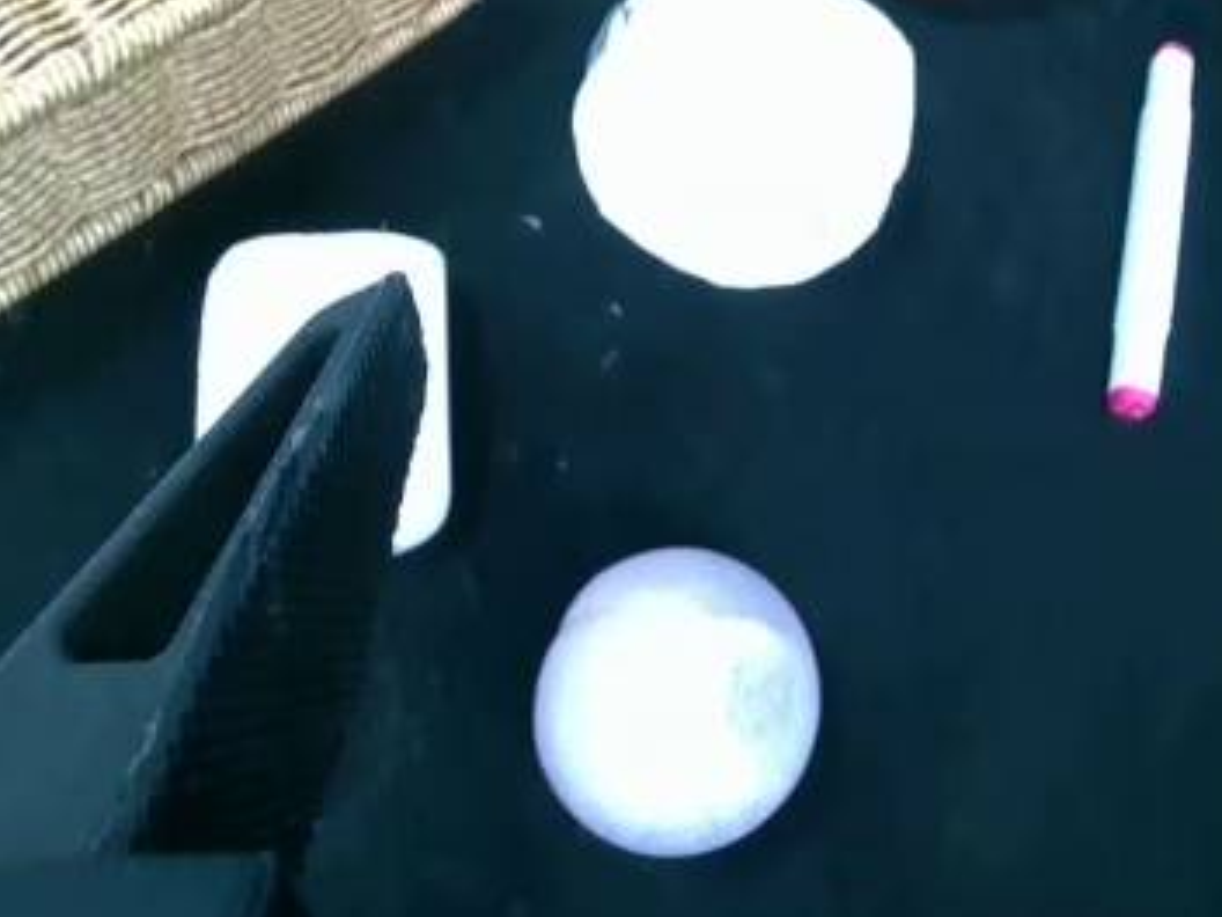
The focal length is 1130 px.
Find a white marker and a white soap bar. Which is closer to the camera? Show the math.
White marker: pixel (1164, 123), depth ≈ 39.8 cm
White soap bar: pixel (748, 88), depth ≈ 33.5 cm
Comparison: 33.5 < 39.8
Closer: white soap bar
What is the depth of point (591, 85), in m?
0.328
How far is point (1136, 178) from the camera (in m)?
0.390
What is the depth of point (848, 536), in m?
0.316
